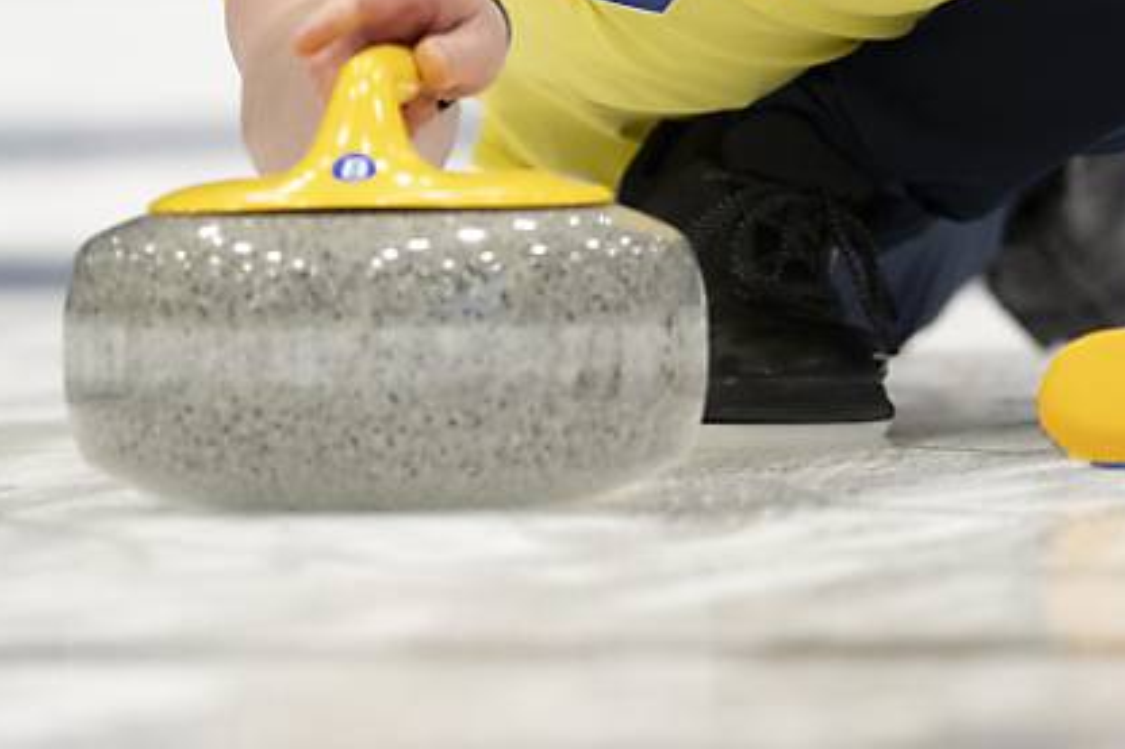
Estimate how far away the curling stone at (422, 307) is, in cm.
782.8
